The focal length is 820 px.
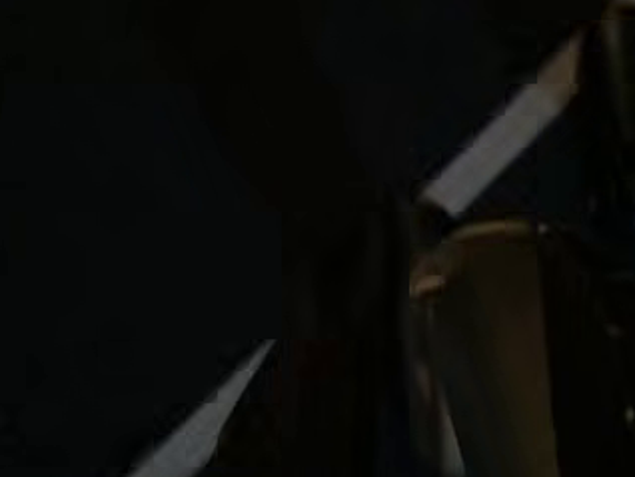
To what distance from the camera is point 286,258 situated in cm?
64.4

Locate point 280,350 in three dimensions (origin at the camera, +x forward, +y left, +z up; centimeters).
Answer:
(8.1, 0.3, -1.1)

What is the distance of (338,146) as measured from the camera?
24.79 inches

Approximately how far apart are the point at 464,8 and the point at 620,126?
0.498 feet

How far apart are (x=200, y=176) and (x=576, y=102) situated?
0.302 m

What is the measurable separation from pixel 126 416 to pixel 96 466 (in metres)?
0.044

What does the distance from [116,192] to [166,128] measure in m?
0.060

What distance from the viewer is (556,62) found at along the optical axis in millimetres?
625

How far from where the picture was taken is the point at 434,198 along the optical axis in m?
0.642

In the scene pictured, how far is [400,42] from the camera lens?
2.031 feet

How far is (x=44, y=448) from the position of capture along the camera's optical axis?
647 millimetres

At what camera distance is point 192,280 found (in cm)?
63.9

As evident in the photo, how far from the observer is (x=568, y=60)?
62.5 cm

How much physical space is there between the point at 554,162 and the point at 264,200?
0.767ft

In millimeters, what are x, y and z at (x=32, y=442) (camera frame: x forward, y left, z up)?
(645, 208, -150)

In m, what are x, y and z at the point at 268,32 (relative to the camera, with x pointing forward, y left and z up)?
(0.607, 0.036, 0.155)

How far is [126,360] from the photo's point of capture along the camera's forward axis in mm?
643

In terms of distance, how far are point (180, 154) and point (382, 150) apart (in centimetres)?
15.3
